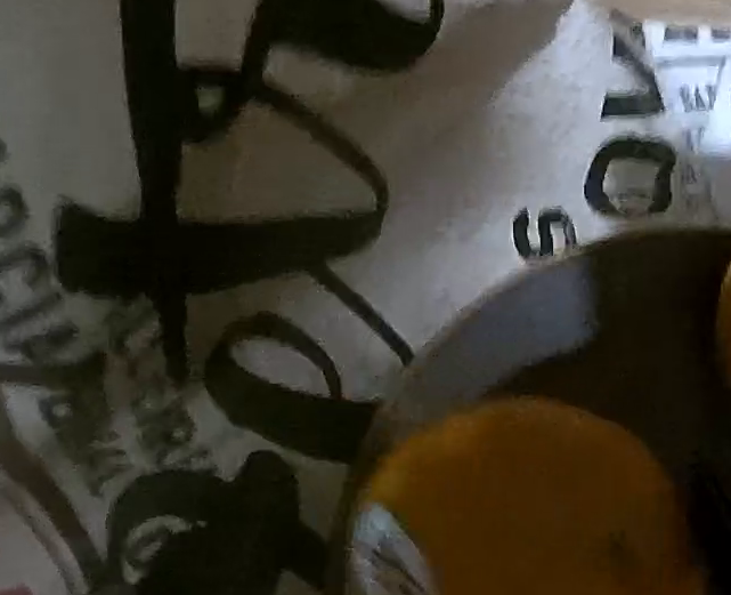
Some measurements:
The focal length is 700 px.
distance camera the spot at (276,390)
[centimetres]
Estimated at 16.4 cm.

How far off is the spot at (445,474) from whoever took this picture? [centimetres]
I'd say 9.7 cm.

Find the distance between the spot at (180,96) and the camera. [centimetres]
9.9 cm, roughly.

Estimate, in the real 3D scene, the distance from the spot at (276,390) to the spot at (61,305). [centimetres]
About 6.9 cm, straight-line.

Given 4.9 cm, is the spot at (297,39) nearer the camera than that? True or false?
false

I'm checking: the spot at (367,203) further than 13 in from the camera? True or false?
false

